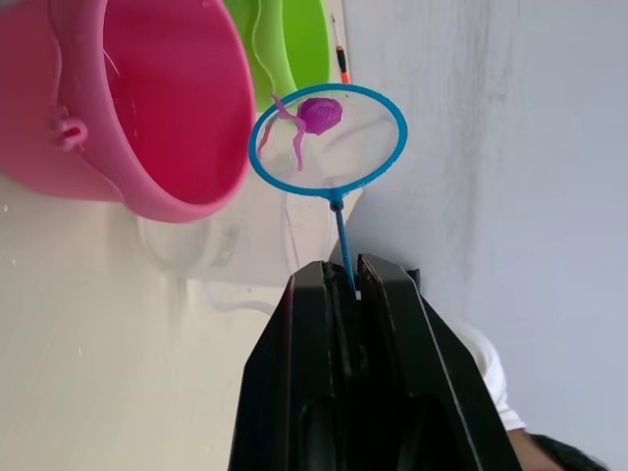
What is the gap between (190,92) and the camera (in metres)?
0.205

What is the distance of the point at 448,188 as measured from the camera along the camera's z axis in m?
0.796

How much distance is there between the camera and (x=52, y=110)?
0.126m

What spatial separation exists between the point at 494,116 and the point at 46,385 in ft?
2.395

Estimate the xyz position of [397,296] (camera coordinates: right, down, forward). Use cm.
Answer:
(1.5, 1.2, 6.9)

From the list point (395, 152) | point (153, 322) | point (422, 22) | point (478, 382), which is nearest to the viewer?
point (478, 382)

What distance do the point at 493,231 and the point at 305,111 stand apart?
734mm

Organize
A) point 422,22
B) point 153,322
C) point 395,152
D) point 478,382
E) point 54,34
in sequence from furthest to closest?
point 422,22 → point 153,322 → point 395,152 → point 54,34 → point 478,382

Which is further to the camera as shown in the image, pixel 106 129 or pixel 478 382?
pixel 106 129

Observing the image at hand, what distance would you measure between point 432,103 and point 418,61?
80 millimetres

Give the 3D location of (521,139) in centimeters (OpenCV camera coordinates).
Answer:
(37.6, -16.8, 69.1)

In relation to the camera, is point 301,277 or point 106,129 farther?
point 106,129

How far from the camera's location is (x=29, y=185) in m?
0.174

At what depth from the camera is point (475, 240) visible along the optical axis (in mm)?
834

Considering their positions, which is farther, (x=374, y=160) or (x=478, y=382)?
(x=374, y=160)

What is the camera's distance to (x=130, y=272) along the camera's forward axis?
24.4 centimetres

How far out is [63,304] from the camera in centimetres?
20.3

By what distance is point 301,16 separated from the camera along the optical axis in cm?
31.5

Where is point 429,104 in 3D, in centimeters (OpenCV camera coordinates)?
(21.3, -23.7, 71.0)

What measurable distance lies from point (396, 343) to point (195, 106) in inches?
7.34

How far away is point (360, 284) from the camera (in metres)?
0.084

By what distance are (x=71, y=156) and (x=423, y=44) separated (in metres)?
0.654

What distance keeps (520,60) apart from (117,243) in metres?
0.665
